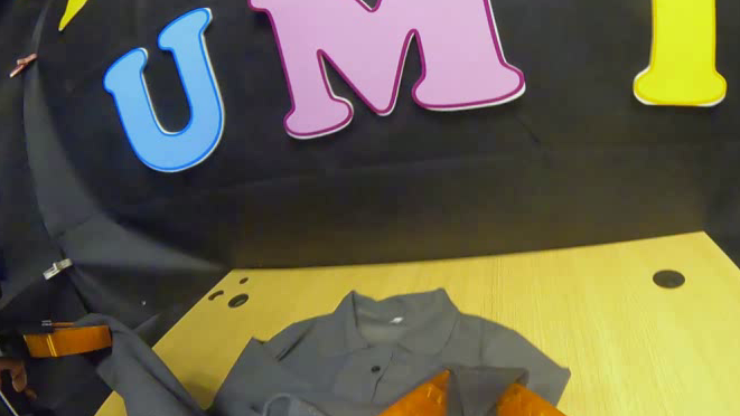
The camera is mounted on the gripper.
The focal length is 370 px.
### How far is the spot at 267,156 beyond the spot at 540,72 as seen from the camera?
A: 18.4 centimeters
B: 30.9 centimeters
A

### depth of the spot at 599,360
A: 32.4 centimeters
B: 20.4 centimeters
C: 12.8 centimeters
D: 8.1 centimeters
A

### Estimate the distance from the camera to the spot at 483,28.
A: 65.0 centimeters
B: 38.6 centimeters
B

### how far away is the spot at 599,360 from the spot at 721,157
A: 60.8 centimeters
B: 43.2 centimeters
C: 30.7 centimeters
B

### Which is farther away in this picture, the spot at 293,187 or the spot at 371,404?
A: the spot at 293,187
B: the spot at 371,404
A

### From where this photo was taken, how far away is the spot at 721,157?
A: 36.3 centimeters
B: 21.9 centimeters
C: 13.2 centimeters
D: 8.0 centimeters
A

